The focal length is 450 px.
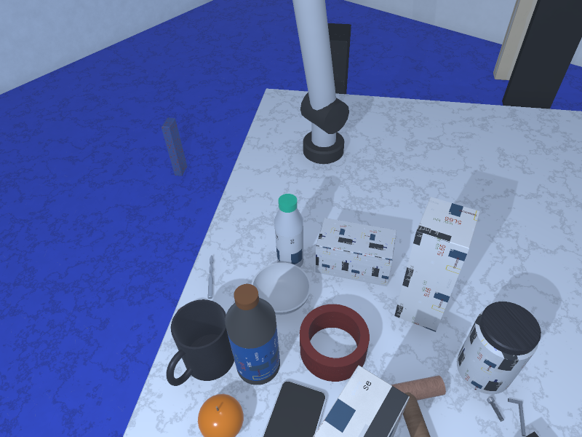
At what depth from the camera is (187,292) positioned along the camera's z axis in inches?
30.85

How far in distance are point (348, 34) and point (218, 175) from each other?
2.836 feet

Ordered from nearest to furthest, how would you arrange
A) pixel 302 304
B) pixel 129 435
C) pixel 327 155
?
pixel 129 435, pixel 302 304, pixel 327 155

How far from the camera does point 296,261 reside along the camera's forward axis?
2.608 ft

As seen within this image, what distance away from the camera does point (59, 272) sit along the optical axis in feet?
5.773

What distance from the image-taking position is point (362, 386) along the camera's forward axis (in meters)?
0.454

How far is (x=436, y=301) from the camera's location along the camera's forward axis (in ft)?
2.187

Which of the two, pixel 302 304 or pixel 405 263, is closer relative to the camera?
pixel 302 304

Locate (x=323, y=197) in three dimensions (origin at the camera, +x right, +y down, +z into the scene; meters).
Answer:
(0.067, -0.044, 0.937)

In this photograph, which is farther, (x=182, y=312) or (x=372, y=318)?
(x=372, y=318)

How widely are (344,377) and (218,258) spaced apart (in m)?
0.314

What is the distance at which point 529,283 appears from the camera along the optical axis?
2.547ft

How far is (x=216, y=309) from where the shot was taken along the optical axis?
65.9cm

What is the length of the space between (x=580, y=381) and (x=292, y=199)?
0.498 m

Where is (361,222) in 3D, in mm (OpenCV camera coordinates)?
(138, 8, 885)

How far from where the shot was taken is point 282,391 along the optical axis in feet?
2.138

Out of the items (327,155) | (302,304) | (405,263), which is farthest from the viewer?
(327,155)

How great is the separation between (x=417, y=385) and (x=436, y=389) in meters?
0.026

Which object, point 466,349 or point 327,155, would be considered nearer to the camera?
point 466,349

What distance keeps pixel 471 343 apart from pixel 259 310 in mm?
292

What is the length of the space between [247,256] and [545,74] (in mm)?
2148

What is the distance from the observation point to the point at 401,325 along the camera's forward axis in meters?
0.728

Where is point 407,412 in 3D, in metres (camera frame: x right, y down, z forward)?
(0.157, 0.262, 0.613)
